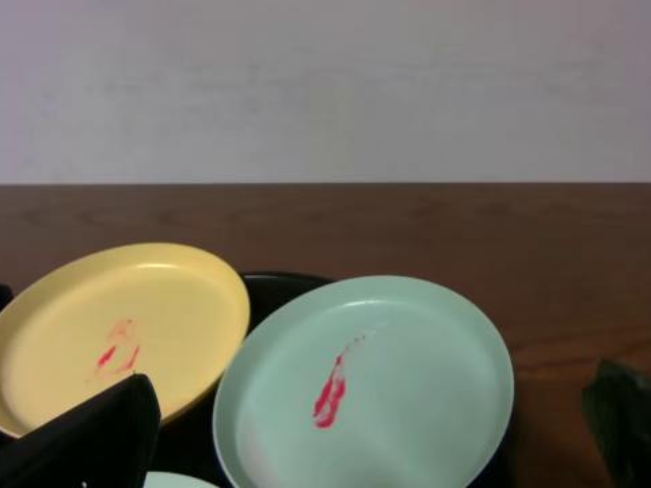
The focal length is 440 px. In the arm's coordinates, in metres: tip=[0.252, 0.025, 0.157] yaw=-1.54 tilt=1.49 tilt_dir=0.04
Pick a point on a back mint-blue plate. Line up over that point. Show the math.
Back mint-blue plate: at (365, 387)
Spot straight below the gripper: below the picture
Gap right in the picture: about -0.006 m
Gap up in the picture: about 0.136 m
Picture right, in the arm's axes = (cos(yaw), sin(yaw)) = (cos(-1.54), sin(-1.54)) = (0.031, -1.000)
Picture up, in the arm's axes = (-sin(yaw), cos(yaw)) = (1.000, 0.031)
Move = gap right * picture right + gap up * picture up = -0.006 * (0.031, -1.000) + 0.136 * (1.000, 0.031) = (0.136, 0.010) m
Goal = tip + move = (0.252, 0.025) + (0.136, 0.010) = (0.388, 0.035) m
Distance to move = sqrt(0.136^2 + 0.010^2) = 0.136 m
Already lined up (within 0.02 m)? 0.136 >= 0.02, so no
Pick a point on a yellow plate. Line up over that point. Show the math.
Yellow plate: at (107, 332)
Spot straight below the gripper: below the picture
Gap right in the picture: about -0.198 m
Gap up in the picture: about 0.185 m
Picture right, in the arm's axes = (cos(yaw), sin(yaw)) = (cos(-1.54), sin(-1.54)) = (0.031, -1.000)
Picture up, in the arm's axes = (-sin(yaw), cos(yaw)) = (1.000, 0.031)
Move = gap right * picture right + gap up * picture up = -0.198 * (0.031, -1.000) + 0.185 * (1.000, 0.031) = (0.179, 0.204) m
Goal = tip + move = (0.252, 0.025) + (0.179, 0.204) = (0.431, 0.229) m
Distance to move = sqrt(0.179^2 + 0.204^2) = 0.271 m
Already lined up (within 0.02 m)? 0.271 >= 0.02, so no
